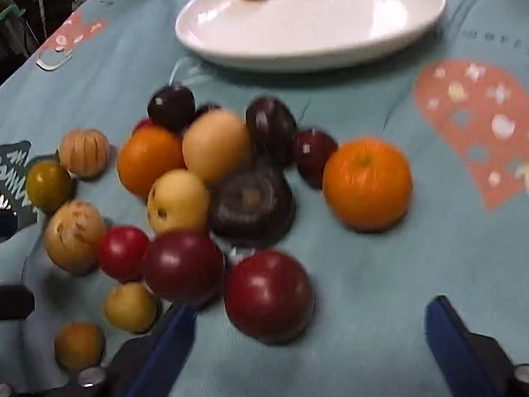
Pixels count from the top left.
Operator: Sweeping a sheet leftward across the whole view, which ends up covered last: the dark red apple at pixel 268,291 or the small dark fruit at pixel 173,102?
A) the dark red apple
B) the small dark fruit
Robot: B
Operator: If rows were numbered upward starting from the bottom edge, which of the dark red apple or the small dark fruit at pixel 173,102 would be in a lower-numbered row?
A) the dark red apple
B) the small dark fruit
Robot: A
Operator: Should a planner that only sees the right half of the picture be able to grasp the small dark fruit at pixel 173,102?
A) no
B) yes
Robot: A
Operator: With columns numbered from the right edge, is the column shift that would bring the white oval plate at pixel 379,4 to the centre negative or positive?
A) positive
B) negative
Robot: A
